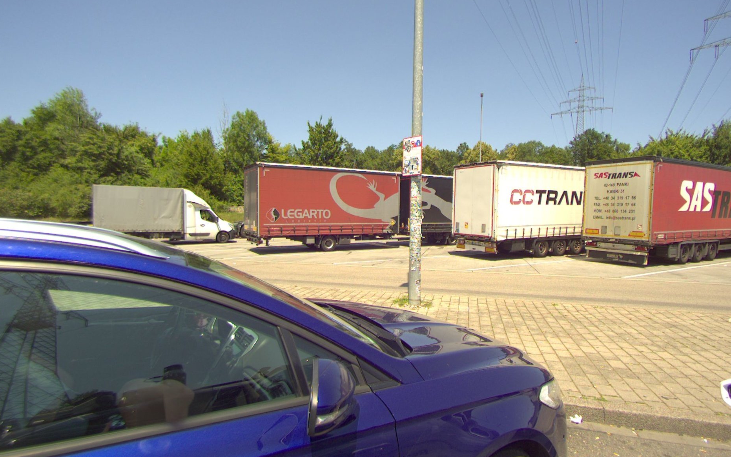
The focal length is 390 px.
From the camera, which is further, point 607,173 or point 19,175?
point 19,175

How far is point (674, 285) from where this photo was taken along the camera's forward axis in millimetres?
10110

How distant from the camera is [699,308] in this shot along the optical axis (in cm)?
695

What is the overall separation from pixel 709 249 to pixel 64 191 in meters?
41.1

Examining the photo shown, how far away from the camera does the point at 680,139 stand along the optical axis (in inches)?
1447

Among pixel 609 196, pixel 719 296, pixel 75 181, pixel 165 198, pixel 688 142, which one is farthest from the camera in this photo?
pixel 688 142

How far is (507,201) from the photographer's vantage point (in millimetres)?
16249

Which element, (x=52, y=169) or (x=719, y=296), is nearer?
(x=719, y=296)

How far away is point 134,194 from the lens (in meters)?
21.0

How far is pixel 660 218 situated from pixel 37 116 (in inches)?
2223

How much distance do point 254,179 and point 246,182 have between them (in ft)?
2.99

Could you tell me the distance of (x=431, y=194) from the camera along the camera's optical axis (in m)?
22.4

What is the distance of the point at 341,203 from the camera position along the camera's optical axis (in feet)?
63.8

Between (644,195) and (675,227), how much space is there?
285cm

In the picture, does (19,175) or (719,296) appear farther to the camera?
(19,175)

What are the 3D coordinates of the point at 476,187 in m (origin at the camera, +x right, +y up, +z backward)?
(4.72, 1.69, -16.55)

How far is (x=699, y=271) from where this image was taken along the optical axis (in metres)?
13.2

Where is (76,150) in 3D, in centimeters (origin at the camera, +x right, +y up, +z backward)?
(-2682, 689, -3579)

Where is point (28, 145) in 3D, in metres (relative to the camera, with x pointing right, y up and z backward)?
(-33.84, 8.00, -38.72)

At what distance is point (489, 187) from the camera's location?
15.9 metres

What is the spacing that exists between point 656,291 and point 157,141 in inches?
1992

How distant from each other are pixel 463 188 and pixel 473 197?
76 cm

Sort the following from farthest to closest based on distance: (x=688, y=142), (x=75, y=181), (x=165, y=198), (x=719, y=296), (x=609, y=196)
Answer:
(x=688, y=142), (x=75, y=181), (x=165, y=198), (x=609, y=196), (x=719, y=296)
